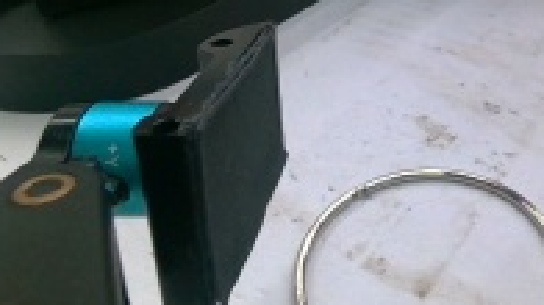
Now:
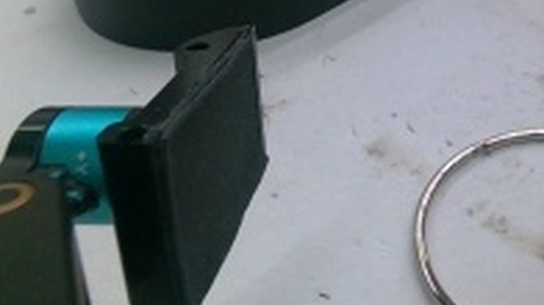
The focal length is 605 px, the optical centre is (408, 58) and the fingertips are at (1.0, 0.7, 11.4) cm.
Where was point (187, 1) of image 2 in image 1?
[60, 61]
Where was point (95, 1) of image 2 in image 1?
out of view
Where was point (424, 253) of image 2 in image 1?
[304, 299]
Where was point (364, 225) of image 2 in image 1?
[245, 277]
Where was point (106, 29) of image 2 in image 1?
out of view
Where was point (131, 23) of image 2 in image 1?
[0, 85]
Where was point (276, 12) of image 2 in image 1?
[156, 67]
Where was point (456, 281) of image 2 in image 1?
out of view
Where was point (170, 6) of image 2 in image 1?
[42, 67]
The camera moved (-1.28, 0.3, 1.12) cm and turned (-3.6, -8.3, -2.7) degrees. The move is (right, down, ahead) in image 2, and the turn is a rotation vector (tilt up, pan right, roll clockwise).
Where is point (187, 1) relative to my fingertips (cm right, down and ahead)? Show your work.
Match in image 1: (60, 61)
Lens distortion: small, but the point shifts too little to triangulate reliably
Estimated depth ~ 25.4 cm
Right of the camera = (x - centre x) * depth / focal length = (187 - 408) * 25.4 / 605 = -9.3 cm
Down from the camera = (y - centre y) * depth / focal length = (1 - 58) * 25.4 / 605 = -2.4 cm
Offset = (right, down, depth) - fingertips = (-9.3, -2.4, 25.4) - (1.0, 0.7, 11.4) = (-10.3, -3.1, 14.0) cm
Would the fingertips close on that exact spot? no
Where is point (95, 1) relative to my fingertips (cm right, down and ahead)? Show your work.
Match in image 1: out of view, so can't triangulate
Estimated depth ~ 26.6 cm
Right of the camera = (x - centre x) * depth / focal length = (95 - 408) * 26.6 / 605 = -13.8 cm
Down from the camera = (y - centre y) * depth / focal length = (1 - 58) * 26.6 / 605 = -2.5 cm
Offset = (right, down, depth) - fingertips = (-13.8, -2.5, 26.6) - (1.0, 0.7, 11.4) = (-14.8, -3.2, 15.2) cm
Would the fingertips close on that exact spot? no
